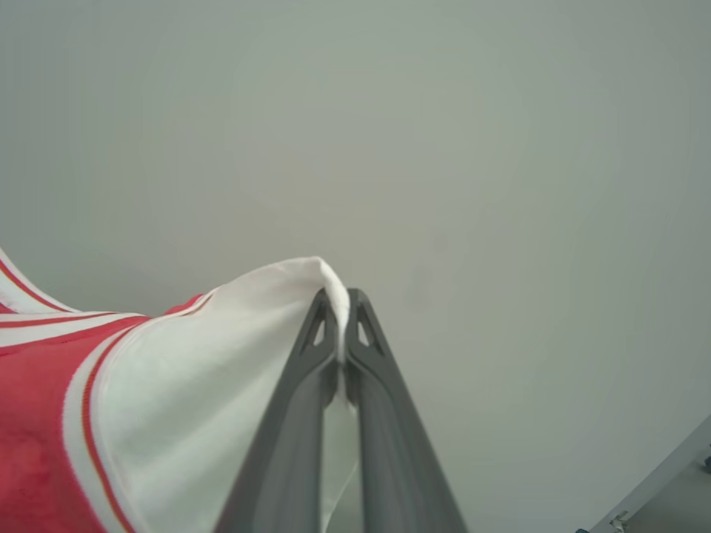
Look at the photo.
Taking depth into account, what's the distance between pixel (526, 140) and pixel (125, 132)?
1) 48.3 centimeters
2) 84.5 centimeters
1)

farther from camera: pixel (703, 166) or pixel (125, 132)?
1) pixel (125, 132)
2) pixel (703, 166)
1)

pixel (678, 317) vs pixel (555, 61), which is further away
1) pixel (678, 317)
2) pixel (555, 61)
1)

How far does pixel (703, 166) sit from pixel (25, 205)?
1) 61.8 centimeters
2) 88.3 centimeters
2)

